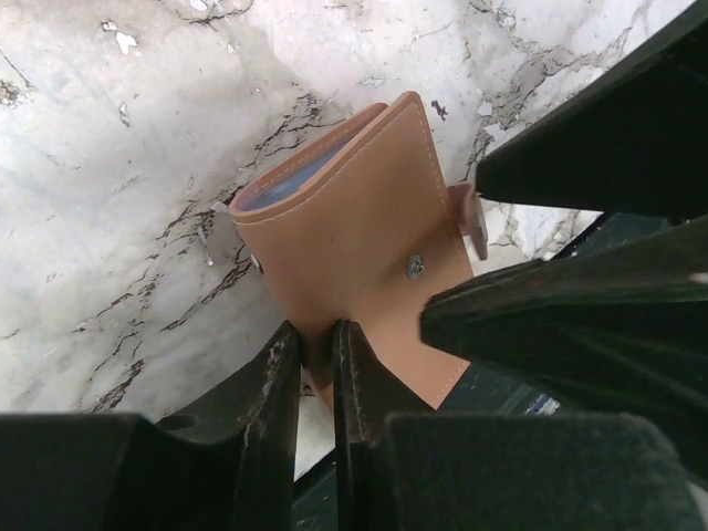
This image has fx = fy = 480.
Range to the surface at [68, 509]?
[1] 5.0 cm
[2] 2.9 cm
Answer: 2
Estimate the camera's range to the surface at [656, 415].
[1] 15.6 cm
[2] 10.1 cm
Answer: 2
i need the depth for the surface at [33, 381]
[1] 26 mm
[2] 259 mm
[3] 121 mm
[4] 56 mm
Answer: 3
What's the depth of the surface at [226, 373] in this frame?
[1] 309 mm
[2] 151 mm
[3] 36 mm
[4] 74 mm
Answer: 2
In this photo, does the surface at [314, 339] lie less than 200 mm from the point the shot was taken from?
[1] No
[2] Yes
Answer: 2
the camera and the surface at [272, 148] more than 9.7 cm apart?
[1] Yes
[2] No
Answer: 1
